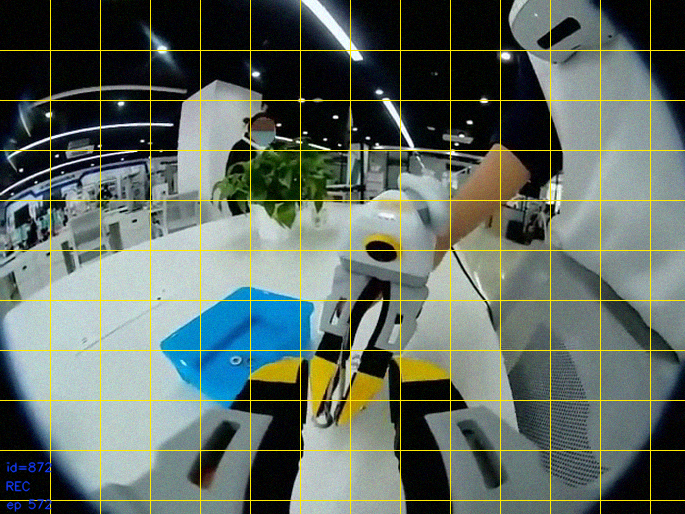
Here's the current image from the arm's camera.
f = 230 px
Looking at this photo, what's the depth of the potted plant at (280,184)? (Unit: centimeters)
60.8
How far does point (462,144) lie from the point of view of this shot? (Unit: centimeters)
471.7
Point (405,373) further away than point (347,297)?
no
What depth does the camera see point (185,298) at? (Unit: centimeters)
35.1
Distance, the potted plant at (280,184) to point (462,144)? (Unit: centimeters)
584.4
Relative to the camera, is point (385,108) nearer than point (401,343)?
no
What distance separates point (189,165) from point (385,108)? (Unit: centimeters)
387.9
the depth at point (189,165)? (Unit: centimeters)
261.6
